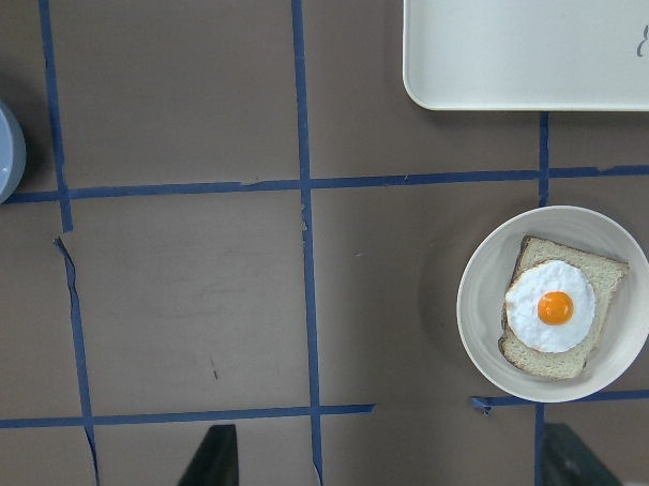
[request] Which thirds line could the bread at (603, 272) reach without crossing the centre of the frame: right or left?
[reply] right
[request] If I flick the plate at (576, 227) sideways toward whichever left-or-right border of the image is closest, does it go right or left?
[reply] right
